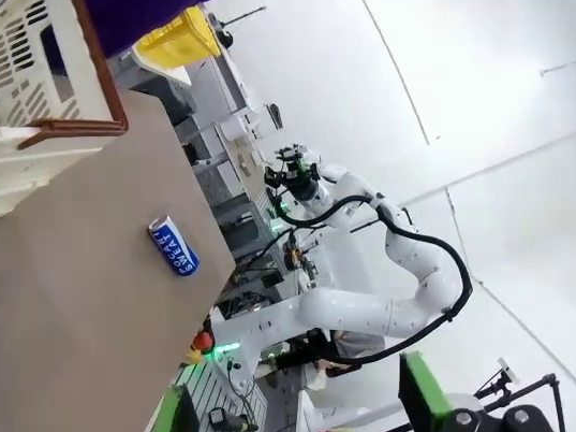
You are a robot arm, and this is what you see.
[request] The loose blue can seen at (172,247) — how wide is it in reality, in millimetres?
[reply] 56
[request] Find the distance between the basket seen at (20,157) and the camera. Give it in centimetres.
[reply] 24.8
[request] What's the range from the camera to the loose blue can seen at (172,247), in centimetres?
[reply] 78.0
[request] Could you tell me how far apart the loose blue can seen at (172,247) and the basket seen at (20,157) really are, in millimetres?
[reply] 535
